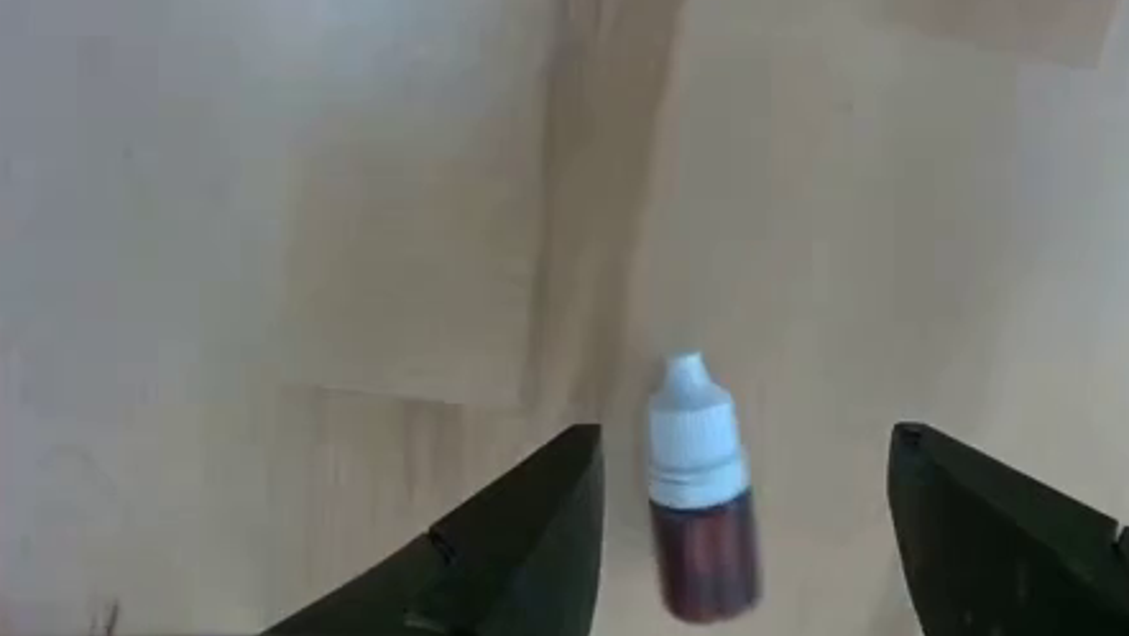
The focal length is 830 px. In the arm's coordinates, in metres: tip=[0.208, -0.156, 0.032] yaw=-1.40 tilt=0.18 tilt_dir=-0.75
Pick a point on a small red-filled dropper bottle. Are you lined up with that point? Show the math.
Small red-filled dropper bottle: at (698, 455)
Where the gripper would land: (716, 385)
Error right in the picture ≈ -0.004 m
Error up in the picture ≈ -0.011 m
Picture right, in the arm's axes = (cos(yaw), sin(yaw)) = (cos(-1.40), sin(-1.40)) = (0.170, -0.985)
Picture up, in the arm's axes = (-sin(yaw), cos(yaw)) = (0.985, 0.170)
Move = error right * picture right + error up * picture up = -0.004 * (0.170, -0.985) + (-0.011) * (0.985, 0.170) = (-0.012, 0.002) m
Goal = tip + move = (0.208, -0.156) + (-0.012, 0.002) = (0.196, -0.154) m
Distance to move = sqrt((-0.012)^2 + 0.002^2) = 0.012 m
Lined up (within 0.02 m)? 0.012 < 0.02, so yes
